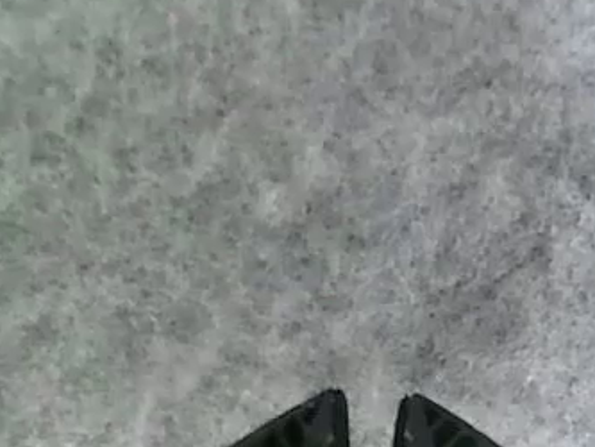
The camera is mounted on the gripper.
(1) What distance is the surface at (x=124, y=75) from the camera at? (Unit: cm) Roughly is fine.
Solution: 13 centimetres
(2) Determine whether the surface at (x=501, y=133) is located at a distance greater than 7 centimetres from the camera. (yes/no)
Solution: yes
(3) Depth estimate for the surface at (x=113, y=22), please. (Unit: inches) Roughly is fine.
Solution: 5 inches
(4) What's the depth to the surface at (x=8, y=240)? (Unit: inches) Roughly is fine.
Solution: 5 inches
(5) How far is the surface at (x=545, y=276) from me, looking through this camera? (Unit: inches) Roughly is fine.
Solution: 5 inches
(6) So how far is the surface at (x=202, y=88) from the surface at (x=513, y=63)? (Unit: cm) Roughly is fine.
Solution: 5 centimetres
